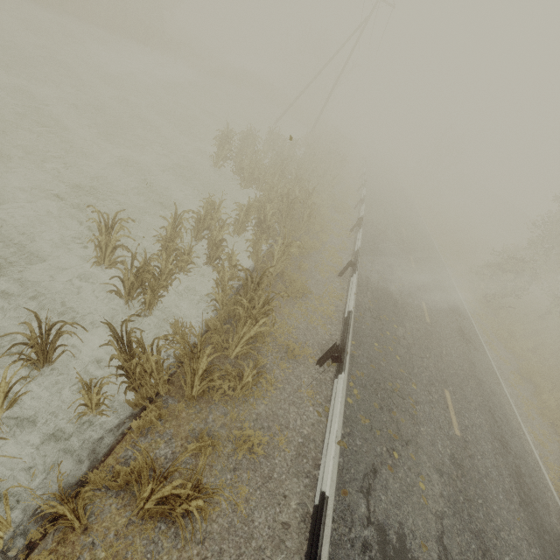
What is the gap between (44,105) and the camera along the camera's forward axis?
37.3 ft

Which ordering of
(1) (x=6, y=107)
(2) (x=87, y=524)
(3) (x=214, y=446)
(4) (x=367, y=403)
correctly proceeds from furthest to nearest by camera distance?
1. (1) (x=6, y=107)
2. (4) (x=367, y=403)
3. (3) (x=214, y=446)
4. (2) (x=87, y=524)

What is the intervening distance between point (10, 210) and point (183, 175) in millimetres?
6821

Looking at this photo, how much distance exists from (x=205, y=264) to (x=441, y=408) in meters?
8.23

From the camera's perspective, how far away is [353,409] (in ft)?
22.3

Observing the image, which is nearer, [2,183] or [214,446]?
[214,446]

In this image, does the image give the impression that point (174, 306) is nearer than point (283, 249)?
Yes

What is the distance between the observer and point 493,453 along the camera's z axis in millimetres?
7922

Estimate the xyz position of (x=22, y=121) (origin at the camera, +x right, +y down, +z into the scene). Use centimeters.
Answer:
(-921, -568, 1001)

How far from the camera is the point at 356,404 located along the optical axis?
22.8ft

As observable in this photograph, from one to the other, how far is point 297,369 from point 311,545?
11.4 feet

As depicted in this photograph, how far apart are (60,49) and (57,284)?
1841cm

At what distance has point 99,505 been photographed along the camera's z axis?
3.50 metres

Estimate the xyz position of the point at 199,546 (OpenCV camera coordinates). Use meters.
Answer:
(-1.15, 3.78, 3.97)

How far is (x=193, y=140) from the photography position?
16.3 metres

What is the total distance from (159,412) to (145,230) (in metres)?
6.12

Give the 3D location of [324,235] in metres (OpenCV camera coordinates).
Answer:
(2.03, -2.03, 12.85)

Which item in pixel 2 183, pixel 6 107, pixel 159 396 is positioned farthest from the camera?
pixel 6 107

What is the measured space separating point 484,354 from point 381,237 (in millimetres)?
8236

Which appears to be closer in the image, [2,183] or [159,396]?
[159,396]

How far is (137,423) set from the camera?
4.64m
